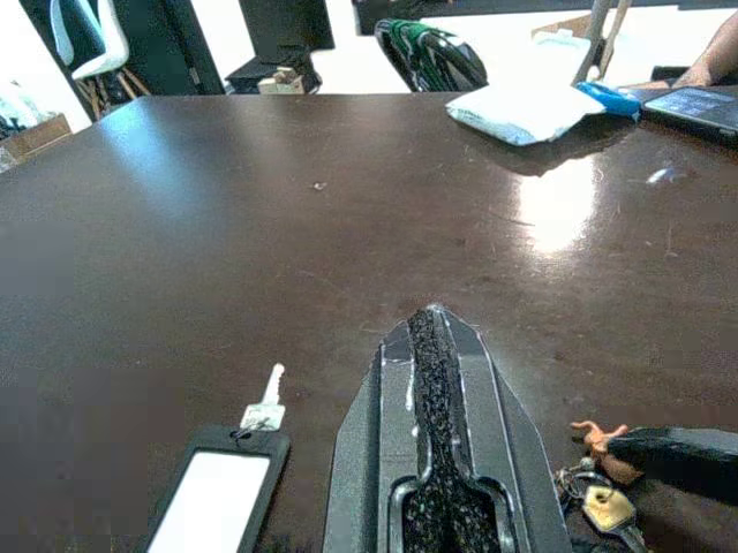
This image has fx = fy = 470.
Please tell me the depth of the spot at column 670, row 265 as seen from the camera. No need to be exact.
13 inches.
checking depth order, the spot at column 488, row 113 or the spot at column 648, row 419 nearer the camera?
The spot at column 648, row 419.
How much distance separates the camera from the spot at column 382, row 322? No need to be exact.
13 inches.
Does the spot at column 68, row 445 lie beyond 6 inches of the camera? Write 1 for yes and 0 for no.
1
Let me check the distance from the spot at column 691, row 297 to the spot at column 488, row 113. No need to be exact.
11 inches.
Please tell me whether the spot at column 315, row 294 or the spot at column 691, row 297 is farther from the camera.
The spot at column 315, row 294.
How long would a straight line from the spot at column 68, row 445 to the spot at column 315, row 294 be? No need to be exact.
8 inches.
